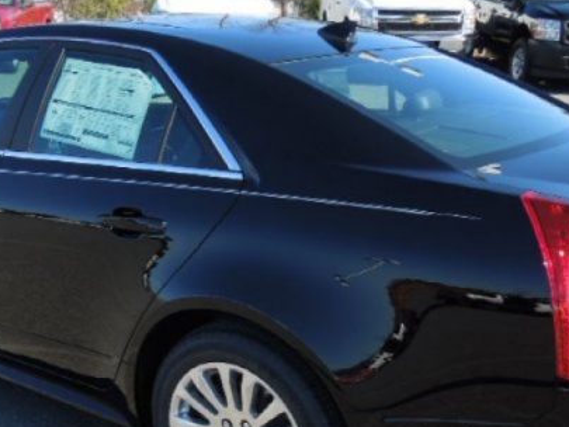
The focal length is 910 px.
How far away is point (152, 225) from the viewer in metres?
3.01

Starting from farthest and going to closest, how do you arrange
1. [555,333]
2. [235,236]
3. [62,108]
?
[62,108], [235,236], [555,333]

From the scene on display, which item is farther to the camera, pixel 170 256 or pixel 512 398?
pixel 170 256

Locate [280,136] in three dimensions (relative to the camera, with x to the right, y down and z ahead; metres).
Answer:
(-0.01, -0.24, 2.91)

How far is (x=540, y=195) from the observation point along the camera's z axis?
2.48m

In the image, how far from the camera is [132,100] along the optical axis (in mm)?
3311

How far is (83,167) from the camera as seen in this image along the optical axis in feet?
10.8

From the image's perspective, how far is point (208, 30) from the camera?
352 cm

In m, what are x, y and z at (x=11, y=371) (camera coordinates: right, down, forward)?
(-1.10, 0.64, 3.59)

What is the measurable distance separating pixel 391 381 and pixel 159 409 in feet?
3.10

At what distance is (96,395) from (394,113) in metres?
1.49

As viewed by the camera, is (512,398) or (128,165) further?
(128,165)

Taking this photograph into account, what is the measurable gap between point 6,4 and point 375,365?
54.4 feet

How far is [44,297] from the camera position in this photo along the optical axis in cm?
336

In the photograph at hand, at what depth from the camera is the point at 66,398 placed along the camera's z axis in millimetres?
3373

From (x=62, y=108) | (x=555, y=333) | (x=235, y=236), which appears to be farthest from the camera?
(x=62, y=108)

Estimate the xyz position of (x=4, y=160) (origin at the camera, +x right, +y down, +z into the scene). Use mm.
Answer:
(-1096, -207, 3524)

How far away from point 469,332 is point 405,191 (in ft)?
1.45

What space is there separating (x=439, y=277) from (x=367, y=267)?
0.68 ft

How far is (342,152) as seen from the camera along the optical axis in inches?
110

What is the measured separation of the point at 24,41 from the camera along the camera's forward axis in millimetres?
3695

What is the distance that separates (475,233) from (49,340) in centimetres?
175

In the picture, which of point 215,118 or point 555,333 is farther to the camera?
point 215,118
